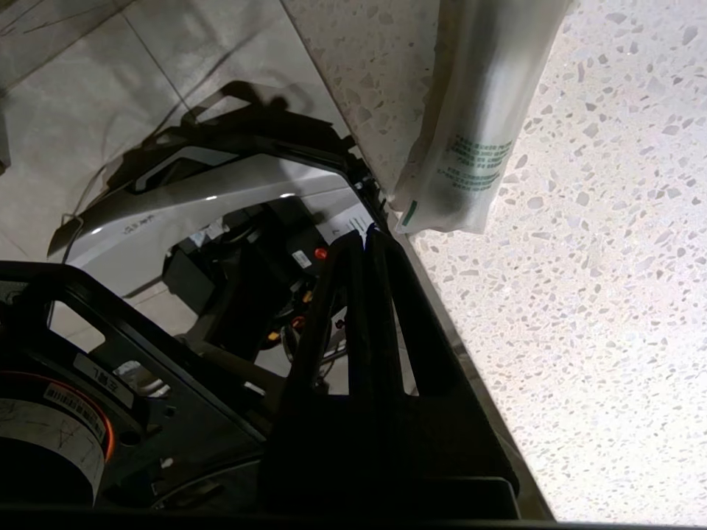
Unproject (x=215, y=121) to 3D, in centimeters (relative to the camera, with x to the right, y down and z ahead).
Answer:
(-28.7, -29.7, 97.9)

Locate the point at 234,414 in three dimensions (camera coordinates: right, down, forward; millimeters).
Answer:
(-72, 89, 282)

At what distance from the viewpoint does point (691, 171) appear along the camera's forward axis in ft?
0.613

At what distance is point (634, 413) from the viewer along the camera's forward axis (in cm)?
26.9

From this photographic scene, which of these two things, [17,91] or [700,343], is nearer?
[700,343]

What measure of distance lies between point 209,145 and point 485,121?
2.603ft

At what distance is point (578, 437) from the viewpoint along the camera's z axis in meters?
0.278

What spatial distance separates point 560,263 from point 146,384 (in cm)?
21.9

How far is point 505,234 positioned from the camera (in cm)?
19.8

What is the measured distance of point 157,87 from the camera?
3.140ft

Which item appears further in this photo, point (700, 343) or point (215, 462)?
point (215, 462)

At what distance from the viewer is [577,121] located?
17.3cm

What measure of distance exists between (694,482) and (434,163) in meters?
0.292

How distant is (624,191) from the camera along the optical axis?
0.622ft

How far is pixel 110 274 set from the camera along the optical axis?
3.117ft

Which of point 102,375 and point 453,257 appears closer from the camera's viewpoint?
point 453,257

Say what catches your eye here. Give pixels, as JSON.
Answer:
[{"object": "slim clear-sleeved pack", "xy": [479, 125]}]

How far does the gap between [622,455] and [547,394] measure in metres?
0.081
